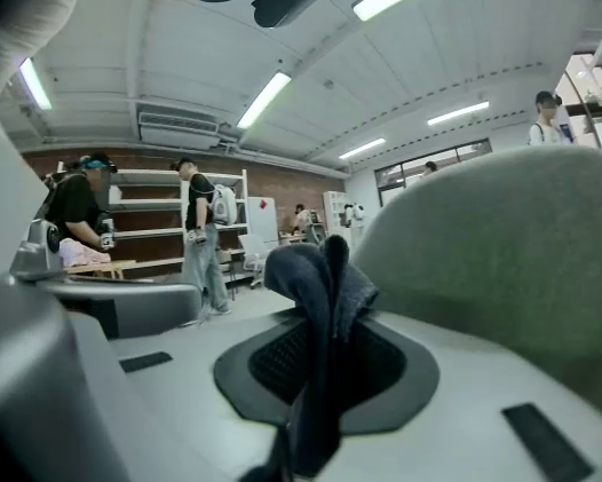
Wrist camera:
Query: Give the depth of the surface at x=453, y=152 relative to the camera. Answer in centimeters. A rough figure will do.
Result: 308 centimeters
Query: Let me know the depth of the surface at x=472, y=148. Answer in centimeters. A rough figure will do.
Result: 270 centimeters
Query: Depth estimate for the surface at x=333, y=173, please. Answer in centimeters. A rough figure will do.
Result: 500 centimeters
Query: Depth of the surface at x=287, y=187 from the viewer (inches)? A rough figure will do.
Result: 173 inches
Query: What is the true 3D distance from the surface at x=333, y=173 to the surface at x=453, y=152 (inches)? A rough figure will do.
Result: 140 inches
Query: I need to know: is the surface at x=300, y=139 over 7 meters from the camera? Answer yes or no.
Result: no
